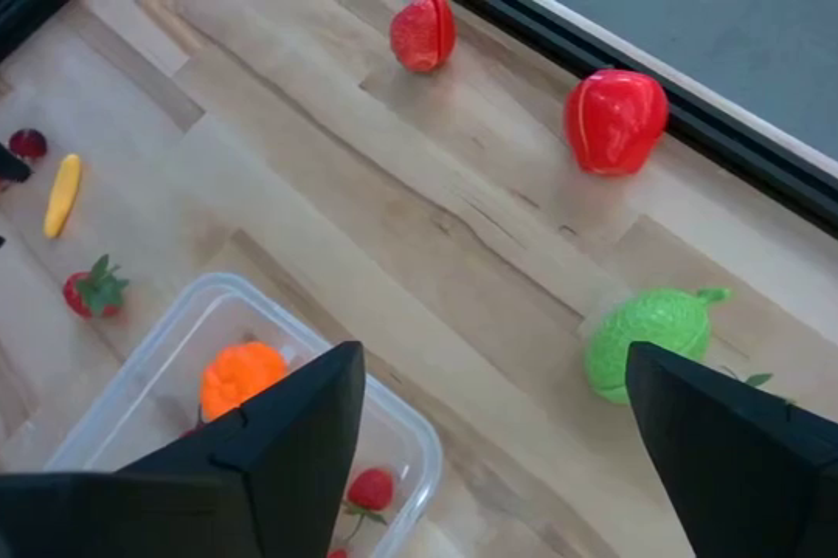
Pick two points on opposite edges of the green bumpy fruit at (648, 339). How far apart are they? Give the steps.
Physical span ≈ 8.7 cm
Edges: (587, 376), (729, 292)
Apparent span = sqrt((729 - 587)^2 + (376 - 292)^2) = 165 px
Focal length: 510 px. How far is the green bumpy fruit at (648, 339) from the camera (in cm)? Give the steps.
Distance from the camera = focal length * physical span / apparent span = 510 * 8.7 / 165 = 26.9 cm
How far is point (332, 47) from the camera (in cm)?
38.6
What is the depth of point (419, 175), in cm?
34.5
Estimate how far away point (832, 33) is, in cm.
120.6
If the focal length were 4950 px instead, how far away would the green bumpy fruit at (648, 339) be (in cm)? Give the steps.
Distance from the camera = focal length * physical span / apparent span = 4950 * 8.7 / 165 = 261.0 cm
